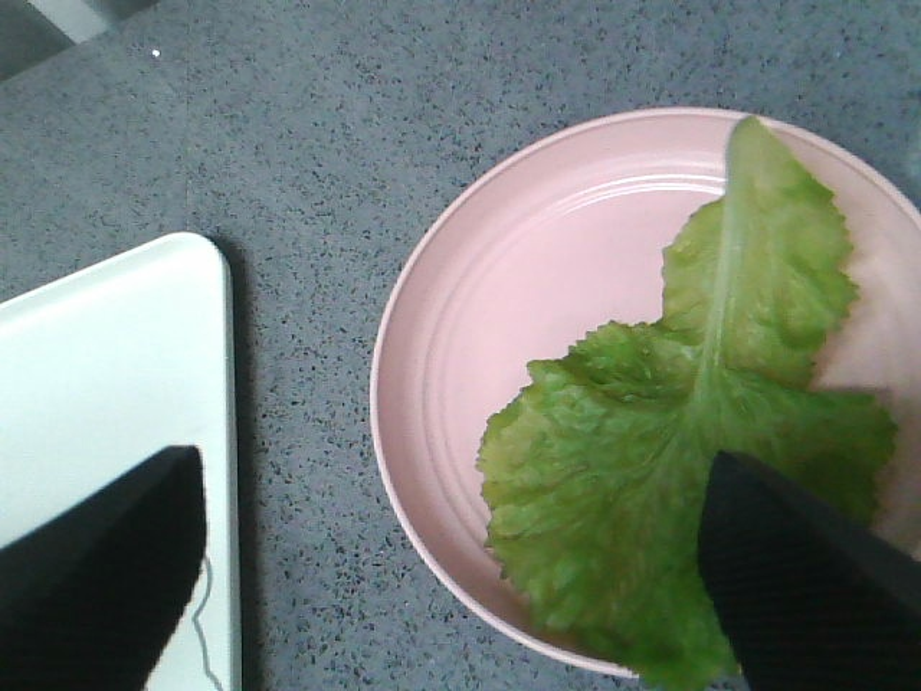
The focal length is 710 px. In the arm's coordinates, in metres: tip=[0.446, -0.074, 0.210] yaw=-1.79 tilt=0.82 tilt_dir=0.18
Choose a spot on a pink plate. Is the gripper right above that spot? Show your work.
Pink plate: pixel (544, 252)
Spot straight below the gripper: (601, 555)
Error right in the image ≈ -0.020 m
Error up in the image ≈ 0.121 m
Image right, in the arm's axes = (cos(yaw), sin(yaw)) = (cos(-1.79), sin(-1.79)) = (-0.217, -0.976)
Image up, in the arm's axes = (-sin(yaw), cos(yaw)) = (0.976, -0.217)
Move = error right * image right + error up * image up = -0.020 * (-0.217, -0.976) + 0.121 * (0.976, -0.217) = (0.122, -0.007) m
Goal = tip + move = (0.446, -0.074) + (0.122, -0.007) = (0.568, -0.081) m
Length of the move = sqrt(0.122^2 + (-0.007)^2) = 0.122 m
Lined up (within 0.02 m)? 0.122 >= 0.02, so no
